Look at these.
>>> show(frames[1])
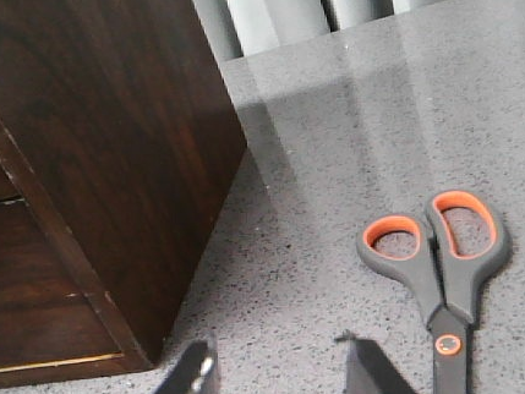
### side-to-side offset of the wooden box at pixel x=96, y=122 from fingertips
0.090 m left

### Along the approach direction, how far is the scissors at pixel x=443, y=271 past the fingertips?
About 0.171 m

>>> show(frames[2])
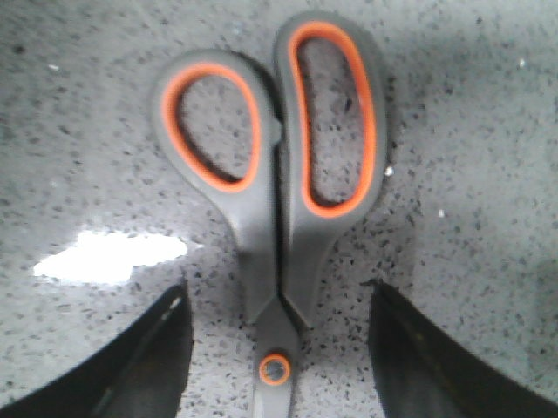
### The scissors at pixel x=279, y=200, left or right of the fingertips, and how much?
0.001 m left

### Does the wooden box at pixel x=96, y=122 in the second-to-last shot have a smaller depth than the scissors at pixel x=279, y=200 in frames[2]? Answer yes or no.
No

